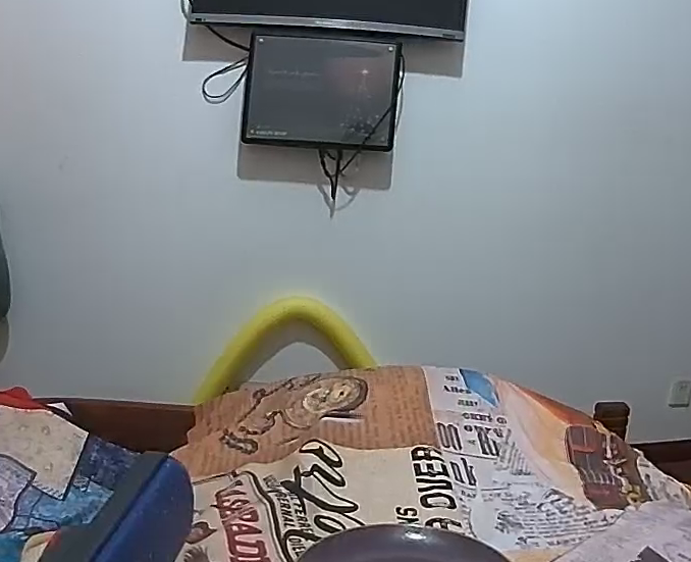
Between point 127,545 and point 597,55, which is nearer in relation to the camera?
point 127,545

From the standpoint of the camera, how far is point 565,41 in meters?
1.627

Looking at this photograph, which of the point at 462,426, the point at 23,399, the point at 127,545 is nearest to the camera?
the point at 127,545

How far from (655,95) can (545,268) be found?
63.9 cm

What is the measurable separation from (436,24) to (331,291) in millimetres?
775

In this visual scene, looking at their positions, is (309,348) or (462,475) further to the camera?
(309,348)

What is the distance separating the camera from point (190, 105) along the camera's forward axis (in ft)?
5.348

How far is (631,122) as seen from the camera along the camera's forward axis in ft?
5.517

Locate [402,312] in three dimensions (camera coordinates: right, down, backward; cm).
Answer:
(15.9, 8.9, -176.6)

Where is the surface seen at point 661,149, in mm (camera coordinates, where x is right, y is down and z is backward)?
(949, -406, -1700)

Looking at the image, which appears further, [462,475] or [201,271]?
[201,271]

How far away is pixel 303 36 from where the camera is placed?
1535 mm

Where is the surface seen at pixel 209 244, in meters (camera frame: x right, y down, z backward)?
(-0.376, -0.100, -1.699)

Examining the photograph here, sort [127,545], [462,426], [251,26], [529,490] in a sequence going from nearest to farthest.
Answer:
[127,545], [529,490], [462,426], [251,26]

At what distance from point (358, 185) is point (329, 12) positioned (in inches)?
18.54

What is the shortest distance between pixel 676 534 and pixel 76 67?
1.749 m

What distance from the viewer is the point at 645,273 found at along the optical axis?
177.6cm

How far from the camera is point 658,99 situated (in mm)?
1668

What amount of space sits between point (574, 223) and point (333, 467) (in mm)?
1282

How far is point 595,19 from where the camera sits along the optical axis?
1617 mm

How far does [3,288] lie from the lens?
1.612m

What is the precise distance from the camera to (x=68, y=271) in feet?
5.544

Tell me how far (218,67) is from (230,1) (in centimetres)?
18.6
